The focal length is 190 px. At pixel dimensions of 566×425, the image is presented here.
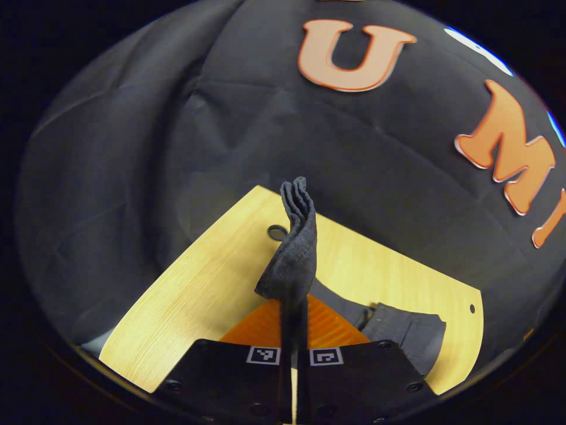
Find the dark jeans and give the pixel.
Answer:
(295, 254)

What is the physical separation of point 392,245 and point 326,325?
529mm

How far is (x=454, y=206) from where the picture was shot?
13.84 inches

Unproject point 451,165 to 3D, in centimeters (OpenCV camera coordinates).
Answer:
(41.3, -13.6, 31.1)

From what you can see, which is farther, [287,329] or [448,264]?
[448,264]

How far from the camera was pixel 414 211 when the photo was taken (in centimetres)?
42.0

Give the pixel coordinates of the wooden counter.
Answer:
[201, 283]

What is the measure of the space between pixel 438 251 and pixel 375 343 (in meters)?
0.602

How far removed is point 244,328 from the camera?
0.089 metres

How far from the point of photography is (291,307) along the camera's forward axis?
11.8 cm

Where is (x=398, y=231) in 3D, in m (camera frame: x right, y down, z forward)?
(0.338, 0.063, 0.475)

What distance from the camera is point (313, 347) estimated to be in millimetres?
70

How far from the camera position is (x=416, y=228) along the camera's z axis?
0.443m

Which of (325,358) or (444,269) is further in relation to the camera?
(444,269)

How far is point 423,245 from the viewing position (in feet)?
1.519

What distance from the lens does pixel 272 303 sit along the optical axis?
0.408ft

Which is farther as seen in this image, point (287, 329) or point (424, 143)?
point (424, 143)

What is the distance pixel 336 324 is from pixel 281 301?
0.047 m

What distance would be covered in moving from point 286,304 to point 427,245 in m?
0.560
